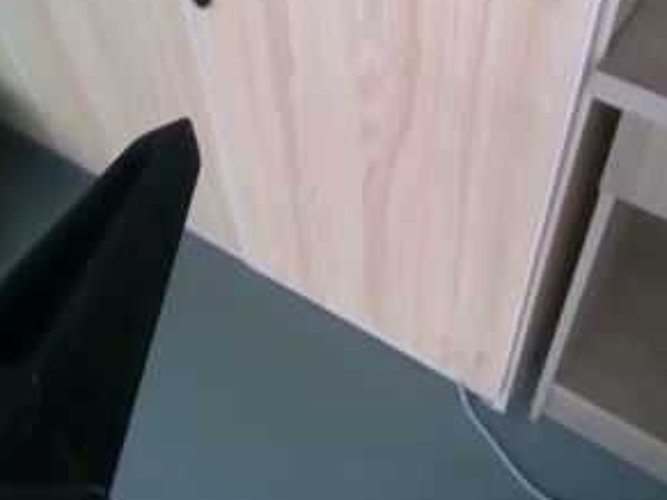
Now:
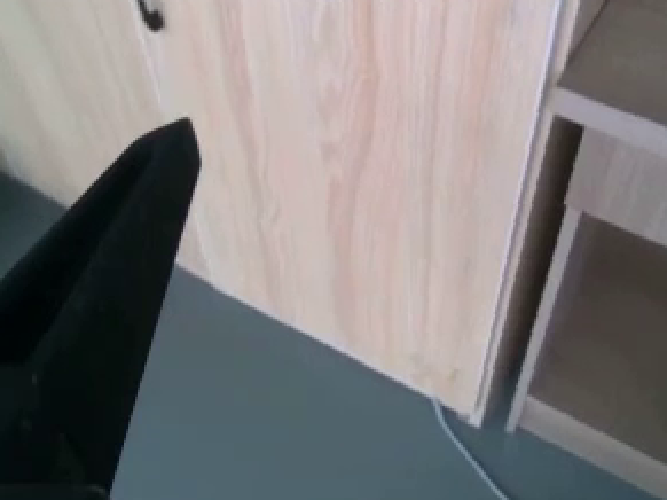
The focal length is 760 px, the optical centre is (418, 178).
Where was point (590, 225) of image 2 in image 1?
[623, 211]
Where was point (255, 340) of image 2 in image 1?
[285, 318]
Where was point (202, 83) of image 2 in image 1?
[246, 60]
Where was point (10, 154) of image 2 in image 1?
[53, 128]
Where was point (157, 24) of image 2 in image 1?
[204, 1]
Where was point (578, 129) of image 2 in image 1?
[616, 113]
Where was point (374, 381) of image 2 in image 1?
[400, 363]
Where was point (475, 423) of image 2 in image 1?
[499, 408]
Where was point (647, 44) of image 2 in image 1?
out of view
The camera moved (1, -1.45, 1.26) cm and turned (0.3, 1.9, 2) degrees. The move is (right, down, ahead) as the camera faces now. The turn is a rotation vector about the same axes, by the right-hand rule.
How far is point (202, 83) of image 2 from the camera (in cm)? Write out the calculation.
Match in image 1: (246, 60)
Lens distortion: small
Corrected for the turn = (246, 60) rotated by (-0.3, -1.9, -2) degrees = (215, 70)
Disparity in x = 215 - 202 = 13 px
Pixels from centre = 215 - 418 = -203 px
Depth = (focal length * move right - pixels from centre * move ahead) / disparity = (760 * 1 - (-203) * 1.26) / 13 = (760 - (-255.78)) / 13 = 1015.78 / 13 = 78.1 cm
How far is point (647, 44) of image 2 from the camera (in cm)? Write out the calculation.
Match in image 1: out of view, so can't triangulate
Estimated depth: about 60.7 cm
